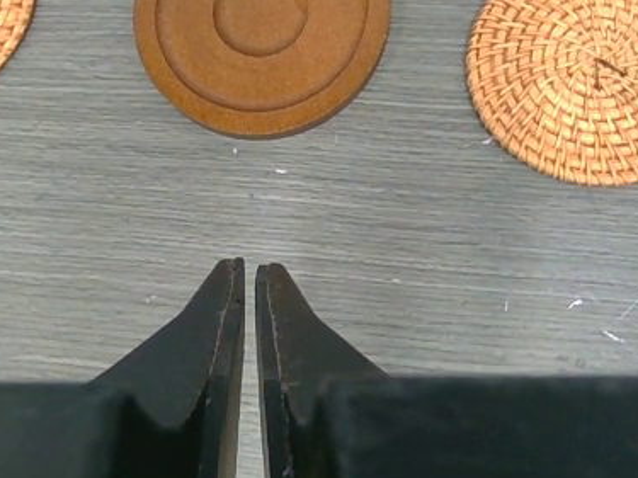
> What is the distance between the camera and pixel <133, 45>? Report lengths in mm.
It's about 287 mm away.
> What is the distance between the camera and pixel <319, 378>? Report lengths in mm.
It's about 83 mm away.
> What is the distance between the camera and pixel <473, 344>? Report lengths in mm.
It's about 269 mm away.
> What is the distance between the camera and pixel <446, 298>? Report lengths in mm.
It's about 271 mm away.
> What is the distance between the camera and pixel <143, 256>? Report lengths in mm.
It's about 279 mm away.
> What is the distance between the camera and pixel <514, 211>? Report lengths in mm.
It's about 272 mm away.
